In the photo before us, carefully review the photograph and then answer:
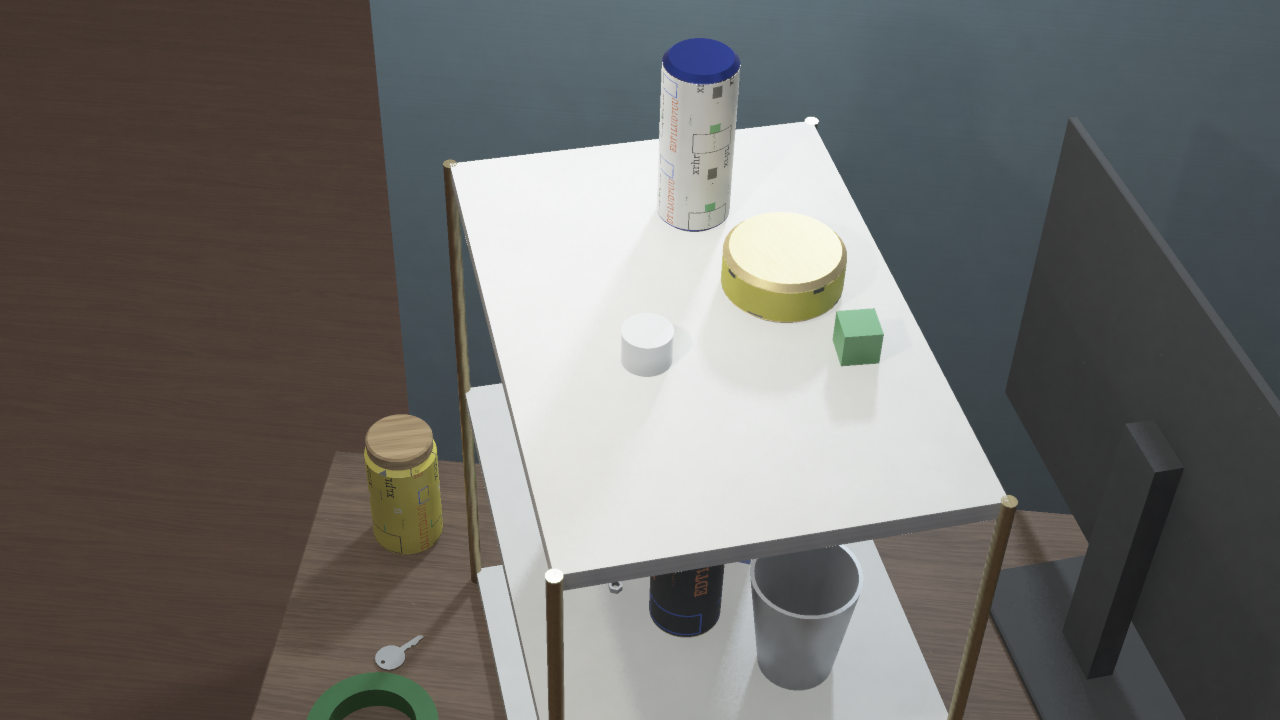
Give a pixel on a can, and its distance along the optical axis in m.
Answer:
(783, 267), 1.162 m

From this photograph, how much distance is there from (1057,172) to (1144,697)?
47.1 centimetres

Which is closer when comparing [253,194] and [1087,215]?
[1087,215]

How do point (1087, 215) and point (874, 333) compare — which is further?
point (1087, 215)

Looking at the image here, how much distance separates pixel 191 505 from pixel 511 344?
1581mm

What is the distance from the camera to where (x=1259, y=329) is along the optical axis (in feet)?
6.445

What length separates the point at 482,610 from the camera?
1.600 m

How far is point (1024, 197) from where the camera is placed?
187.1 cm

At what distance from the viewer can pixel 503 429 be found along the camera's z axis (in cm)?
142.2

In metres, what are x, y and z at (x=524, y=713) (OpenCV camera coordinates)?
(-0.100, 0.306, 1.500)

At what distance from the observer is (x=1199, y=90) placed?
175.9cm

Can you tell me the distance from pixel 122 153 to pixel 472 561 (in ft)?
6.284

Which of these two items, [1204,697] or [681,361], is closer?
[681,361]

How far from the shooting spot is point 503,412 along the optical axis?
1.437m

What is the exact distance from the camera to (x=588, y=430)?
43.11 inches

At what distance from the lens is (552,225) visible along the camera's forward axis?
4.086ft

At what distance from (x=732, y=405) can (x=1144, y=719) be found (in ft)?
2.047

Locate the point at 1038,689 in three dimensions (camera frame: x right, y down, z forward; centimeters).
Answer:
(35.4, 29.3, 153.7)
